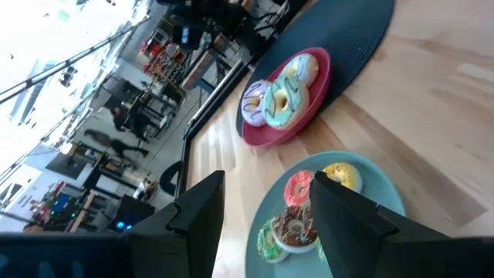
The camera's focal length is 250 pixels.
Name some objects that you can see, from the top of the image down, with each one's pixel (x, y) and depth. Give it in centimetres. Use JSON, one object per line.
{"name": "black placemat", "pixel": [350, 31], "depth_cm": 41.1}
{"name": "cream frosted donut", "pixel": [305, 66], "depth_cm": 40.0}
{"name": "cream frosted donut", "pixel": [286, 100], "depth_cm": 37.8}
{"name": "cream frosted donut", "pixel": [252, 103], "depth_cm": 47.5}
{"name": "red plate", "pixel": [265, 136], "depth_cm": 43.1}
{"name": "cream frosted donut", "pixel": [344, 173], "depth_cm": 24.8}
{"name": "teal plate", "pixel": [377, 187], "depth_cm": 22.8}
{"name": "pink frosted donut", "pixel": [296, 191], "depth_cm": 29.0}
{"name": "chocolate frosted donut", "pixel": [293, 230], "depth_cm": 24.9}
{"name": "cream frosted donut", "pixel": [267, 248], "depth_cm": 27.9}

